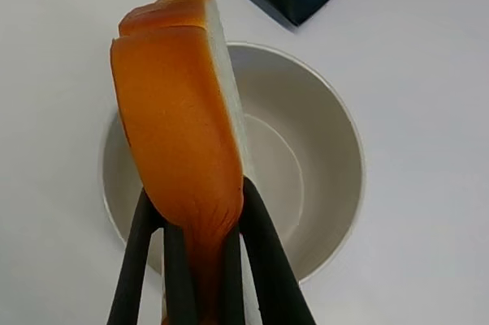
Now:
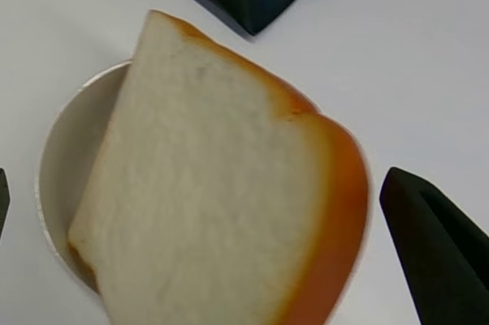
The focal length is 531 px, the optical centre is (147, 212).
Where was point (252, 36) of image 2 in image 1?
[295, 26]
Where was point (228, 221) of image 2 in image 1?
moved
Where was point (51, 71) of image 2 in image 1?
[94, 62]
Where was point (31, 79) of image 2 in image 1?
[74, 69]
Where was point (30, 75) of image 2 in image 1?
[74, 66]
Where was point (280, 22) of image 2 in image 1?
[323, 12]
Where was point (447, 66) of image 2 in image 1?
out of view
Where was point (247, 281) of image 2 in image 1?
moved
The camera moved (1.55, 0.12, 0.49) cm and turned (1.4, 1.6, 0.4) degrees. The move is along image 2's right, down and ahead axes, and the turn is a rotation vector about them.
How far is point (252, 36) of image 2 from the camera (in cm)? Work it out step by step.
In image 1: (295, 26)
Lens distortion: small
With the camera's turn undone = (295, 26) rotated by (-1.4, -1.6, -0.4) degrees = (277, 41)
Shift in x = 277 - 252 = 25 px
Pixels from centre = 277 - 147 = 130 px
Depth = (focal length * move right - pixels from centre * move ahead) / shift = (531 * 1.55 - 130 * 0.49) / 25 = (823.05 - 63.7) / 25 = 759.35 / 25 = 30.4 cm
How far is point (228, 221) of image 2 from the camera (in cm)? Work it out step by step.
In image 1: it moved, so can't triangulate
Depth by eye ≈ 15.0 cm
